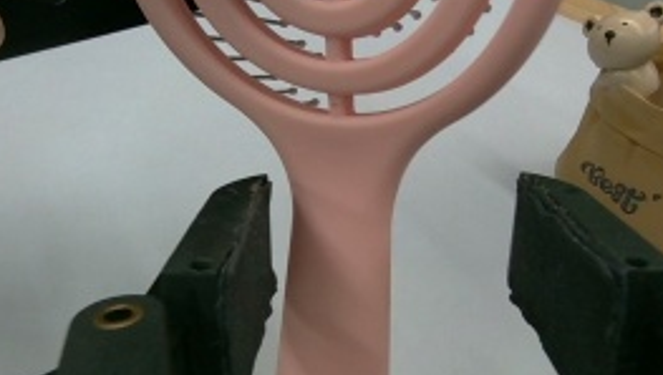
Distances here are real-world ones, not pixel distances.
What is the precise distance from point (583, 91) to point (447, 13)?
30.9 cm

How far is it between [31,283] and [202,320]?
23.3cm

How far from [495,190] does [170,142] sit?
200 mm

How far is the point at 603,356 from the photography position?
7.3 cm

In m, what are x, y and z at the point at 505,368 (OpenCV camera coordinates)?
(0.069, 0.072, 0.215)

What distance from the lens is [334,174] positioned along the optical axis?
11.0 cm

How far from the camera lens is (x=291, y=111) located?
0.109 m

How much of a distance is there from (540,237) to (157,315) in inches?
2.37

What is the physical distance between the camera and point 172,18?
108 millimetres

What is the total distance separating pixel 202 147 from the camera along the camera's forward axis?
1.123ft

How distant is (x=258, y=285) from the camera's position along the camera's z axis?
0.090 meters

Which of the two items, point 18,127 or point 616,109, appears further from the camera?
point 18,127

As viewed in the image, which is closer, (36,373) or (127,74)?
(36,373)

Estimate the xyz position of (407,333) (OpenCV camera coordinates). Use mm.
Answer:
(32, 62, 231)

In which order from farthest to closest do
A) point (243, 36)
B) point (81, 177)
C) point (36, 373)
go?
point (81, 177) > point (36, 373) > point (243, 36)

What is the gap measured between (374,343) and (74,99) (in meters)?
0.351

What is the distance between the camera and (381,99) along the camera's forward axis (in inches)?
14.63

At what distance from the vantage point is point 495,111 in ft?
1.157

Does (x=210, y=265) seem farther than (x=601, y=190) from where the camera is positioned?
No

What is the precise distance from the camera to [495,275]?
25.1cm

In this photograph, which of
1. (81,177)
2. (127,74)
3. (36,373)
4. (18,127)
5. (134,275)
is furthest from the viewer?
(127,74)

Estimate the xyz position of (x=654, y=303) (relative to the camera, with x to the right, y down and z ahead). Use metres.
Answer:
(0.041, 0.015, 0.069)

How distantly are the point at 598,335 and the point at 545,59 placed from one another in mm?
368
